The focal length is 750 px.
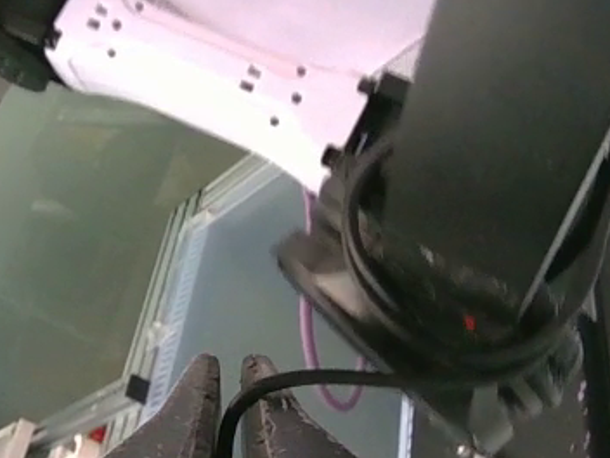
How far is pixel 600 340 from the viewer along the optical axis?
1.402ft

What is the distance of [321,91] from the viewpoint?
0.431m

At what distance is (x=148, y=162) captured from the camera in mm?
1409

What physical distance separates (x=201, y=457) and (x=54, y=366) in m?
1.823

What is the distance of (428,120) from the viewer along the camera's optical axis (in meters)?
0.104

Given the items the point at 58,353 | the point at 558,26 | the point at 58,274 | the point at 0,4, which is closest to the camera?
the point at 558,26

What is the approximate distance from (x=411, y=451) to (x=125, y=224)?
112.9 cm

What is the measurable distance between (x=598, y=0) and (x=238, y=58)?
1.226ft

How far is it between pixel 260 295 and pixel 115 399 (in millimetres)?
232

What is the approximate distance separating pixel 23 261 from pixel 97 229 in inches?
7.74

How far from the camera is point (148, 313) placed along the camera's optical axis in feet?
3.045

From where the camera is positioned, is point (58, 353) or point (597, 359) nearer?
point (597, 359)

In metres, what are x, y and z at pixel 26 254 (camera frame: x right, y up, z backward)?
(-0.599, -0.054, -1.552)

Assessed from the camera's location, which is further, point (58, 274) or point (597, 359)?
point (58, 274)

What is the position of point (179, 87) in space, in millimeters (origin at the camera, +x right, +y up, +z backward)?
(-76, 83, -444)

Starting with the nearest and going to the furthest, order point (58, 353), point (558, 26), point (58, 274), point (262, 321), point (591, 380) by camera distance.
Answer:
1. point (558, 26)
2. point (591, 380)
3. point (262, 321)
4. point (58, 274)
5. point (58, 353)

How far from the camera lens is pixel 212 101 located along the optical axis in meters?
0.441

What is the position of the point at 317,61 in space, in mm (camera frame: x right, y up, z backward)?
(11, 175, -805)

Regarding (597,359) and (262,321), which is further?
(262,321)

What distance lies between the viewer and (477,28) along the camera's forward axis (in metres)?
0.092

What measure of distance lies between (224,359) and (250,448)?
2.129ft

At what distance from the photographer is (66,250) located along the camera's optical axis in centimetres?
154.5

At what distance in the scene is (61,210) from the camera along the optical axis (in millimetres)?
1478
